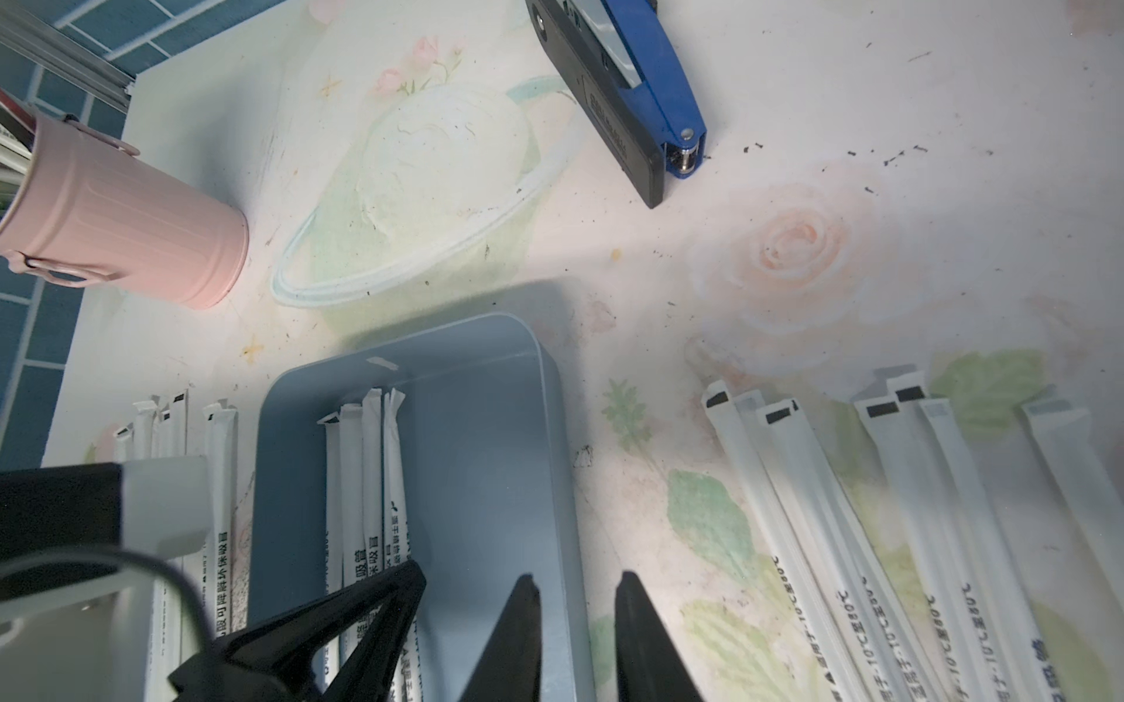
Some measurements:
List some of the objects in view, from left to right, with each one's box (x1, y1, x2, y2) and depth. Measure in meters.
gray plastic tray: [248, 314, 595, 702], 0.221 m
blue stapler: [526, 0, 706, 208], 0.219 m

